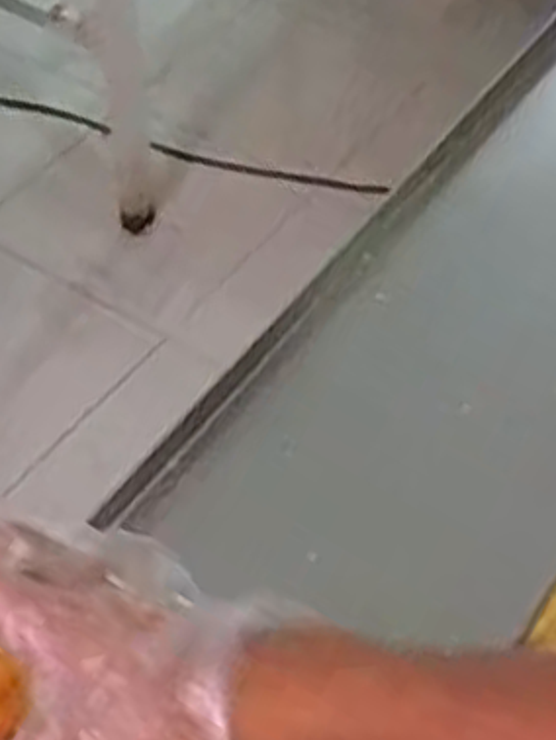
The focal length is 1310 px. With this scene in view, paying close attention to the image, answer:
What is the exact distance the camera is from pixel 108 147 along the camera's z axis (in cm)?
200.6

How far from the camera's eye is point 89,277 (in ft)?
6.187

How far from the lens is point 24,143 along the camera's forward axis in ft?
6.679

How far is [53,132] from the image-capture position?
204.7 cm

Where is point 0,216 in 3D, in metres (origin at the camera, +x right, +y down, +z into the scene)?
(-0.429, -0.238, 1.991)

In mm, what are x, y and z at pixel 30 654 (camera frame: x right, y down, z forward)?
(-93, 107, 489)

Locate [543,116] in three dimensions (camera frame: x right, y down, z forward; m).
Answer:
(0.191, -0.184, 0.958)

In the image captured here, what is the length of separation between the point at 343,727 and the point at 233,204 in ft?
5.433

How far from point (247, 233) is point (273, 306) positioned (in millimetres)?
131

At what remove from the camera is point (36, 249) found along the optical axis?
190.4cm

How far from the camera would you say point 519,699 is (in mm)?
437

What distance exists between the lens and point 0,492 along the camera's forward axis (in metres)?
1.670

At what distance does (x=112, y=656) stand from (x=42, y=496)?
4.100 ft

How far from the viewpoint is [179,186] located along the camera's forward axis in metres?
2.030

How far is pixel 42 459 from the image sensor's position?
1.710 m
